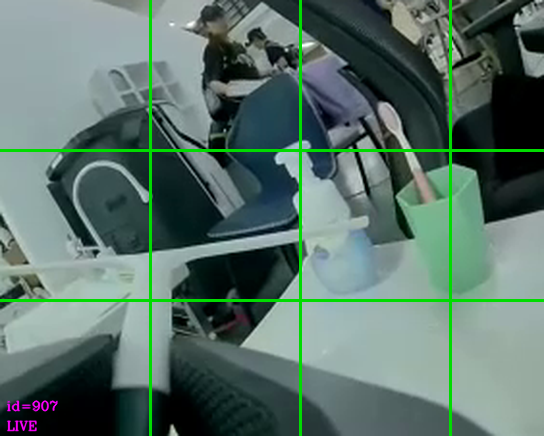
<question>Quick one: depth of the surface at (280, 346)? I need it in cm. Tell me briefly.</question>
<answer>Estimated at 31 cm.</answer>
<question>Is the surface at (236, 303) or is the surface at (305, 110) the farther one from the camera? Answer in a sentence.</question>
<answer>My answer is the surface at (236, 303).</answer>
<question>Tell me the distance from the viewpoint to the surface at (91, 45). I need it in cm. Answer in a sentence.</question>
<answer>It's about 228 cm away.</answer>
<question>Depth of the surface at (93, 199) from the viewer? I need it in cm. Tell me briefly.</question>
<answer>Close to 106 cm.</answer>
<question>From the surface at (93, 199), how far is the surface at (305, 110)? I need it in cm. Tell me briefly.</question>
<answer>Around 91 cm.</answer>
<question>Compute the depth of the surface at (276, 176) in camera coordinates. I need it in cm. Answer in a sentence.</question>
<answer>The surface at (276, 176) sits about 120 cm away.</answer>
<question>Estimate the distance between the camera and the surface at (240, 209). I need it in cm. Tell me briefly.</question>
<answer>Approximately 120 cm.</answer>
